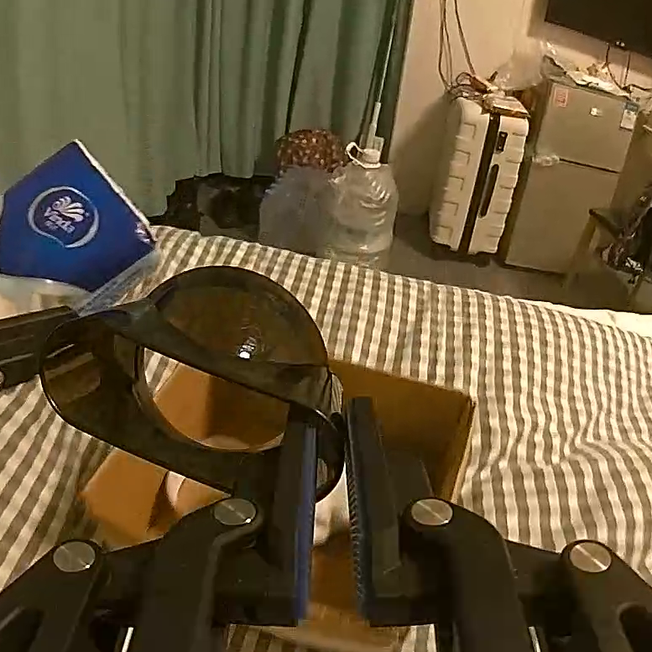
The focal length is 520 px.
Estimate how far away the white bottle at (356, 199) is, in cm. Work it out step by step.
Real size ~ 23.1 cm
Edge pixels: (333, 196), (397, 206)
Size in pixels = sqrt((397 - 333)**2 + (206 - 196)**2) = 65 px
Depth = focal length * real size / size in pixels = 520 * 23.1 / 65 = 184.8 cm
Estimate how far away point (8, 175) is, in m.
1.049
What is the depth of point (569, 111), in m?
1.725
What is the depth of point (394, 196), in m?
1.827
